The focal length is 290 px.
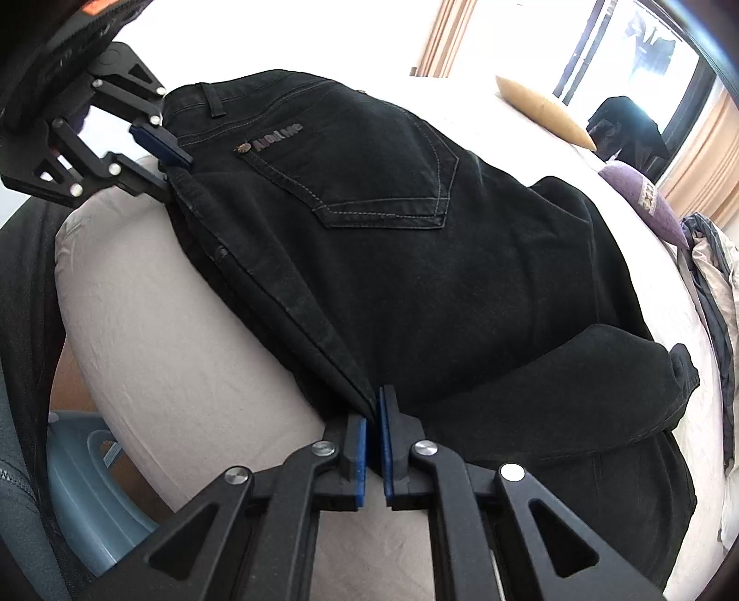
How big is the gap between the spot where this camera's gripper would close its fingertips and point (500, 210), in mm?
165

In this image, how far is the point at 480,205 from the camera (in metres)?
0.19

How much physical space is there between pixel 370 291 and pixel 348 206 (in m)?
0.06

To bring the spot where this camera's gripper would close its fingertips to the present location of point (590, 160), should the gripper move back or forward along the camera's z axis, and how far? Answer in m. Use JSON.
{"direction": "forward", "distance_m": 0.492}

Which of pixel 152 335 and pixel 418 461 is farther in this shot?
pixel 152 335

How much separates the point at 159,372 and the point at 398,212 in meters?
0.16

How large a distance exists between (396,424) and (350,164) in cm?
15.9

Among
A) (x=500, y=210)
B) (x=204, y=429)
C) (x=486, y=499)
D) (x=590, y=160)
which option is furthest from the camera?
(x=590, y=160)

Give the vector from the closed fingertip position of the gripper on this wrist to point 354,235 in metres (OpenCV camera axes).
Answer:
(-0.010, -0.083, 0.026)

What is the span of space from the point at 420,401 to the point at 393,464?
0.210 ft

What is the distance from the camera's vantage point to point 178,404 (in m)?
0.09

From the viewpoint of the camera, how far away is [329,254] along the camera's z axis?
148 mm

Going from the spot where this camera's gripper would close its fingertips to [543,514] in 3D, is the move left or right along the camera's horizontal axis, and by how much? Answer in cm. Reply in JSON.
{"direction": "right", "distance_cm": 4.2}

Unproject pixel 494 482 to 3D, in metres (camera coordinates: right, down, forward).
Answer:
(0.034, 0.045, 0.063)

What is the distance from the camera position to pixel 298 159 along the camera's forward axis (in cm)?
16.9

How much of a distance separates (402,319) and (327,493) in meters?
0.10

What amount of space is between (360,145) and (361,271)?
0.320 feet

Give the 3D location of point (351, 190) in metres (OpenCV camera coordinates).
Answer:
(-0.012, -0.079, 0.164)

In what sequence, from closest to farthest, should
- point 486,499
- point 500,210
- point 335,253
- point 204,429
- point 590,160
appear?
point 486,499 < point 204,429 < point 335,253 < point 500,210 < point 590,160

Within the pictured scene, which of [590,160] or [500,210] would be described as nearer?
[500,210]

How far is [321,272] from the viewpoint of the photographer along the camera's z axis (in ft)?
0.47

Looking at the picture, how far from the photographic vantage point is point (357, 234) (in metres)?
0.16

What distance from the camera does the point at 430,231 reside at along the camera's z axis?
169mm

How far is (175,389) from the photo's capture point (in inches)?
3.66

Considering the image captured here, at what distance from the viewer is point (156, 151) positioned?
96mm

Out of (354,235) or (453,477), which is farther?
(354,235)

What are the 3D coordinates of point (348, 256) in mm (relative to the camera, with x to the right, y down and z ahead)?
(-12, -33, 150)
